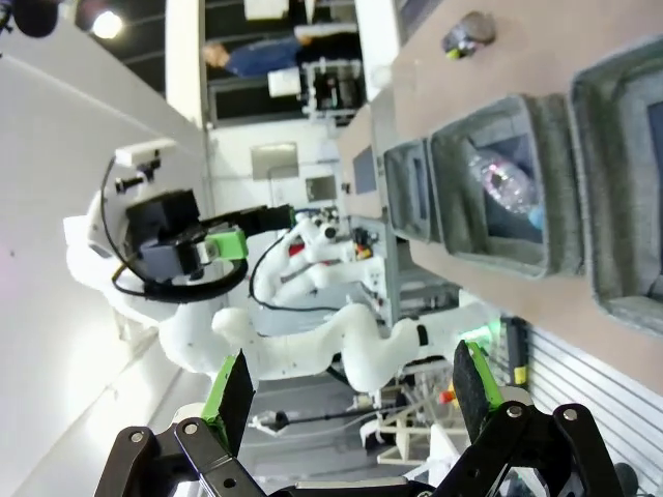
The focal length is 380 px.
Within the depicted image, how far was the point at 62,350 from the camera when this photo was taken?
1.760 m

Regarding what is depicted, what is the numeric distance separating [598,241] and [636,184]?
7.9 cm

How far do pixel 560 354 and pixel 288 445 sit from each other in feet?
13.031

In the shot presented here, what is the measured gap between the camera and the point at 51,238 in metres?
1.810

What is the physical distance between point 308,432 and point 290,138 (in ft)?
15.723

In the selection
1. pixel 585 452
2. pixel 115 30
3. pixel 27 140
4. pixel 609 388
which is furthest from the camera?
pixel 115 30

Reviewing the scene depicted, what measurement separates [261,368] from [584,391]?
69.6cm

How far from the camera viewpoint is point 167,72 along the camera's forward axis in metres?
5.237

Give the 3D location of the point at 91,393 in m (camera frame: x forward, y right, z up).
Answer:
(1.952, -1.500, -0.855)

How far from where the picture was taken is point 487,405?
3.92 inches

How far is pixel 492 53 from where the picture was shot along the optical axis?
505mm

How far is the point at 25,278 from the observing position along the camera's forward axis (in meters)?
1.524

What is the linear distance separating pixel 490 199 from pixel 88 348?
242.9 cm

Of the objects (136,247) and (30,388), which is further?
(30,388)

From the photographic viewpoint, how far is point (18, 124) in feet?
4.795

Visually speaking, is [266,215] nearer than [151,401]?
Yes

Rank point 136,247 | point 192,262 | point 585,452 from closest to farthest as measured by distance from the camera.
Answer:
1. point 585,452
2. point 192,262
3. point 136,247

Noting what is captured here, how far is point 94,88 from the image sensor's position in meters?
2.363

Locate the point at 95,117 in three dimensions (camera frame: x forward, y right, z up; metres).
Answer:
(2.419, -1.822, 1.096)

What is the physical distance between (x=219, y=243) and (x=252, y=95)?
263.80 inches

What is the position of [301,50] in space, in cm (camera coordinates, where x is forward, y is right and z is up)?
(314.3, -25.8, 192.1)

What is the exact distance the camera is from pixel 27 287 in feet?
5.039

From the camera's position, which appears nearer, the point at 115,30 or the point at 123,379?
the point at 123,379
